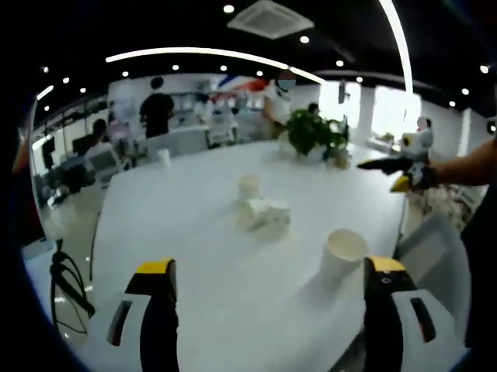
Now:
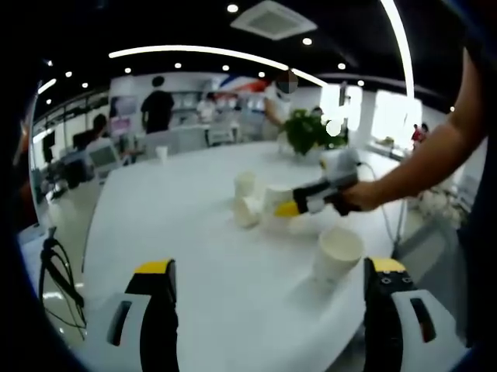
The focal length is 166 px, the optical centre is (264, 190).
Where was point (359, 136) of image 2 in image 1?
[359, 133]
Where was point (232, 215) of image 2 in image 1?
[236, 217]
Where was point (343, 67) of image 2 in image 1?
[341, 63]
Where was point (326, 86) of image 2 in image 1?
[325, 83]
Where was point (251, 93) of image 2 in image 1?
[250, 92]
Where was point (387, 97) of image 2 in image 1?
[386, 92]
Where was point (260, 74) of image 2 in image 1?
[258, 73]
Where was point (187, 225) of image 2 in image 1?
[192, 228]
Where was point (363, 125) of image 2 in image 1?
[363, 122]
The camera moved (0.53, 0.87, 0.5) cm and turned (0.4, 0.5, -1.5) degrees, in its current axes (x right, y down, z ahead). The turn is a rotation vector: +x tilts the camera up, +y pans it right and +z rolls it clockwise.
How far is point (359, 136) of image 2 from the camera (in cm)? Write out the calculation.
Same point in image 1: (359, 133)
Lens distortion: too large to triangulate
Depth by eye ~ 521.8 cm
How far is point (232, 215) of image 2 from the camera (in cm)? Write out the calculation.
Same point in image 1: (236, 217)
Lens distortion: small
With the camera's turn undone = (236, 217) rotated by (-0.4, -0.5, 1.5) degrees = (234, 217)
Parallax in x = 234 - 232 = 2 px, too small to triangulate
Depth by eye ~ 43.5 cm
